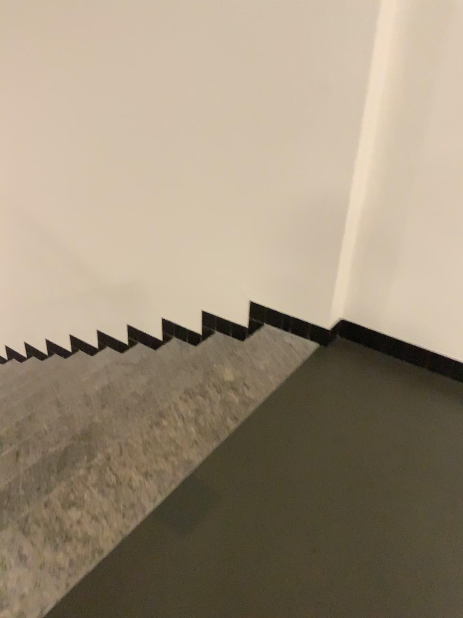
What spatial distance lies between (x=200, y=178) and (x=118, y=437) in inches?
49.7

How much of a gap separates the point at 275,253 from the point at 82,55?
1415 millimetres

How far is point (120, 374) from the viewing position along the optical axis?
275 cm

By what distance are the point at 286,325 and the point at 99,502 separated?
1.26 metres

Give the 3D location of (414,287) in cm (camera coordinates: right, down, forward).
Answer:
(78, -6, 218)

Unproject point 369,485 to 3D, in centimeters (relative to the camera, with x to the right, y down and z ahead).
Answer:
(46, 60, 170)

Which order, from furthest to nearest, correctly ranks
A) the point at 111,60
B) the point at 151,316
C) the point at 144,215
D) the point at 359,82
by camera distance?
1. the point at 151,316
2. the point at 144,215
3. the point at 111,60
4. the point at 359,82

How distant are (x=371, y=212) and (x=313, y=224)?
25 cm

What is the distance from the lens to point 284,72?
202cm

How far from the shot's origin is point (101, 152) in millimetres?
2795

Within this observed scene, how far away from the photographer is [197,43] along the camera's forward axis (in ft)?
7.20

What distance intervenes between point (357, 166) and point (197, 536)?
4.98 ft

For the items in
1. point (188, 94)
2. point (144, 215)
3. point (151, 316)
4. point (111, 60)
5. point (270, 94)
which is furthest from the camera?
point (151, 316)

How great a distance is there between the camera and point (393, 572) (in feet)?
4.71

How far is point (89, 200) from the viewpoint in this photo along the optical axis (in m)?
3.01

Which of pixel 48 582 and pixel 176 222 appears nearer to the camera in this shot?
pixel 48 582

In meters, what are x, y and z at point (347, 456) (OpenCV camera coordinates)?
(0.41, 0.54, 1.81)

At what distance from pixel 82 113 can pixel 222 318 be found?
1.33m

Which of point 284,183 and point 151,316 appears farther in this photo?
point 151,316

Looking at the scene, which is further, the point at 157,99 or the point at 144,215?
the point at 144,215

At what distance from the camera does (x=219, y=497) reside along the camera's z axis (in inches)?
64.4

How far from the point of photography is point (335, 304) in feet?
7.81

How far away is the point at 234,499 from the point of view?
1.63 meters
